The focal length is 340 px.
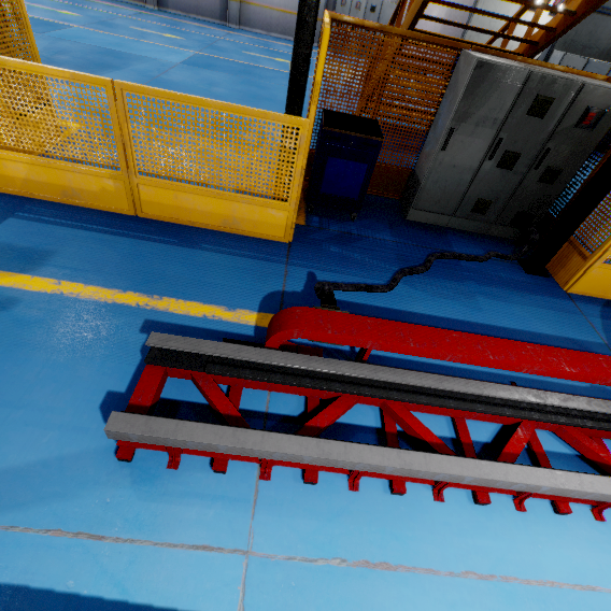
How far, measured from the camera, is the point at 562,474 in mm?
2453

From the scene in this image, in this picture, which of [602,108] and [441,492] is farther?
[602,108]

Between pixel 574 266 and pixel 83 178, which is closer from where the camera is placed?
pixel 83 178

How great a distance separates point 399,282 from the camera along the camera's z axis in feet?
14.6

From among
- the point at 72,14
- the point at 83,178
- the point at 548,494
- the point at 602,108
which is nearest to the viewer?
the point at 548,494

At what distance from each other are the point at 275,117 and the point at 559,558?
4.42m

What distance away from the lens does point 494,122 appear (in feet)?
15.4

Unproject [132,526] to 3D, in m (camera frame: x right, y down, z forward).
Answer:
(-1.07, 1.37, 2.07)

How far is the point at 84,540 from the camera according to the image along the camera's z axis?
1.97m

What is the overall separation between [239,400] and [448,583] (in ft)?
6.07

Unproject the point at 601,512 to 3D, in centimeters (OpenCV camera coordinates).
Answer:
(228, 160, 266)

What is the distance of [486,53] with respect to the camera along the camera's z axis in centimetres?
481

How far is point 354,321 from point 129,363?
194cm

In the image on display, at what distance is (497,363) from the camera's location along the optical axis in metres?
2.88

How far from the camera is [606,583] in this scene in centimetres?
235

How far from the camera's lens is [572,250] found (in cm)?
501

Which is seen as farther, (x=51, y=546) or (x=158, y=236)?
(x=158, y=236)

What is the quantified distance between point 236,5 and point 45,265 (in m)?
19.3

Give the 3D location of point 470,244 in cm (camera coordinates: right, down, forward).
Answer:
(259, -95, 551)

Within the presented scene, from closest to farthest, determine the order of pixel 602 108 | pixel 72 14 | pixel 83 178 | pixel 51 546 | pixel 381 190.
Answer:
pixel 51 546
pixel 83 178
pixel 602 108
pixel 381 190
pixel 72 14

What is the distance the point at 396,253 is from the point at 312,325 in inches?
105

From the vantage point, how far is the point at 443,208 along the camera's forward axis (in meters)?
5.55

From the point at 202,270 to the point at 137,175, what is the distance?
56.1 inches
